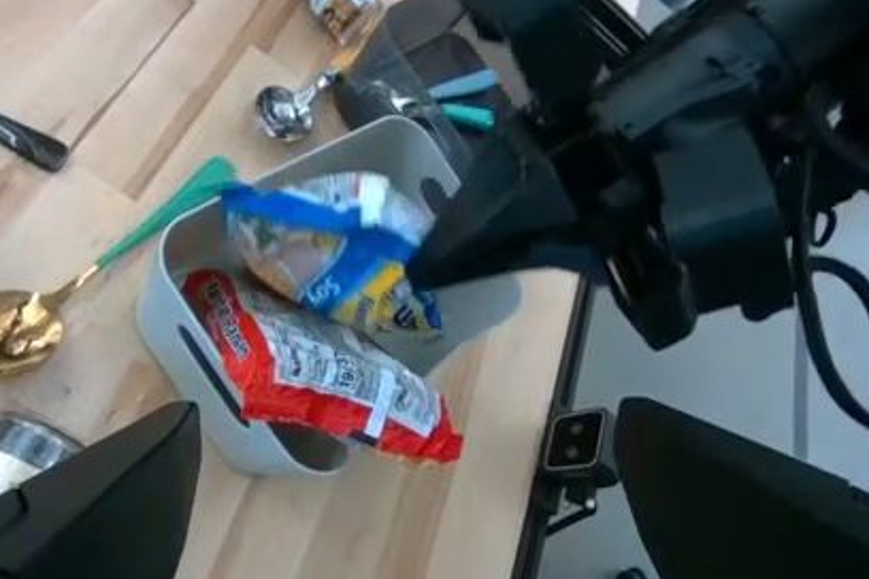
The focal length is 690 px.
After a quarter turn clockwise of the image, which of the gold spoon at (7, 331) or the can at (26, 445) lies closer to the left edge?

The can

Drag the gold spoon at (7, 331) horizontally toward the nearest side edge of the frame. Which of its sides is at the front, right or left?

Left

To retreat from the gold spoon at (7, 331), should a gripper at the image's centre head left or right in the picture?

Right

